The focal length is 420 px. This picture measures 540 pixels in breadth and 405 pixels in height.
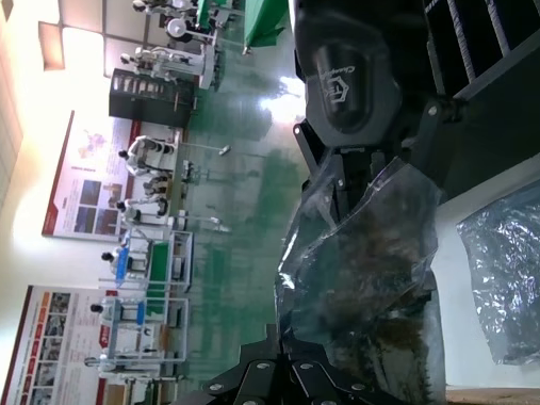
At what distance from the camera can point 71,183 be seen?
710.1 centimetres

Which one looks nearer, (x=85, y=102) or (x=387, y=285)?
(x=387, y=285)

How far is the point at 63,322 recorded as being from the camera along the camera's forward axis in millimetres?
6433

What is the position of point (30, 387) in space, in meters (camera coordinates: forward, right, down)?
(6.123, -3.512, 2.706)

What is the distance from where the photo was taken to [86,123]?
24.475ft

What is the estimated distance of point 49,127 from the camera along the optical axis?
732.6cm

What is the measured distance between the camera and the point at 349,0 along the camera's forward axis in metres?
0.214

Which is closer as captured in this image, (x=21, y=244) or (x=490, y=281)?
(x=490, y=281)

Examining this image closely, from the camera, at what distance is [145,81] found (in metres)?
7.170

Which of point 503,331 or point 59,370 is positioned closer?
point 503,331

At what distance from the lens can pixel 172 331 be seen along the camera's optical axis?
6020mm

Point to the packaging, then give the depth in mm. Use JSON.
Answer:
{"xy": [367, 284], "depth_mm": 179}

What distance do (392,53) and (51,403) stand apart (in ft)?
24.295

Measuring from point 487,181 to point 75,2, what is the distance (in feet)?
26.261

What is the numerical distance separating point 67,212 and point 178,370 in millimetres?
3232

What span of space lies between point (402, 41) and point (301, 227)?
115mm

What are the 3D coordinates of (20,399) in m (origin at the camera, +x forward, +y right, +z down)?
(6.052, -3.608, 2.842)

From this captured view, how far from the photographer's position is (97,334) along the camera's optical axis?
6.461 m
